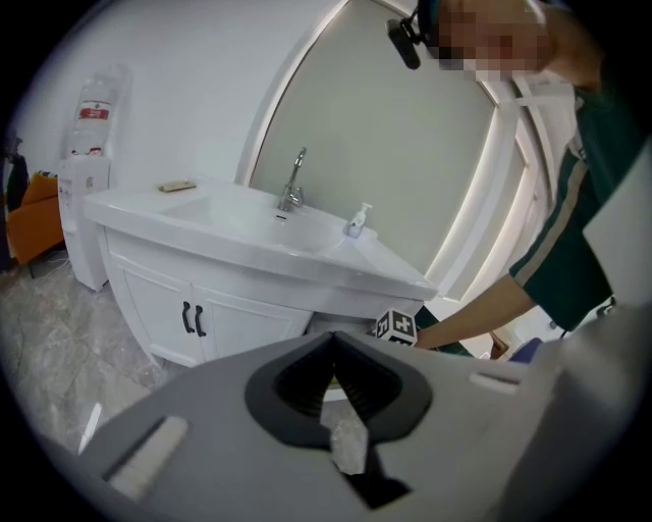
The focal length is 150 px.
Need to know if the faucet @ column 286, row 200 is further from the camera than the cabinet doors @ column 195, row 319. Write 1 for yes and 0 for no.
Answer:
1
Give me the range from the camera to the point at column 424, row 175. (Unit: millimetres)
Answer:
853mm
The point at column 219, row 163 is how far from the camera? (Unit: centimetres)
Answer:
52.4cm
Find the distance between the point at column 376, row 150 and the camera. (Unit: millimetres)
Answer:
747mm
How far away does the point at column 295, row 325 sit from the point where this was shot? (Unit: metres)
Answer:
0.364m
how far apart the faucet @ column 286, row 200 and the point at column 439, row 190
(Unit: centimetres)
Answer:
105.7cm
